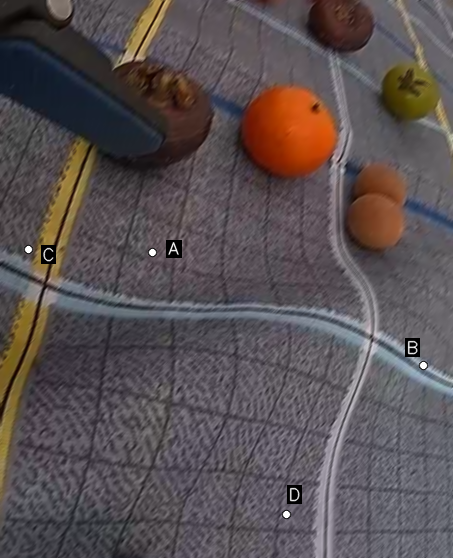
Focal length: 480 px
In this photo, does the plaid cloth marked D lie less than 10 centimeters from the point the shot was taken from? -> No.
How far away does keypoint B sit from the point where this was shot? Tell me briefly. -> 19.3 centimeters.
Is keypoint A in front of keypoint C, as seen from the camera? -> No.
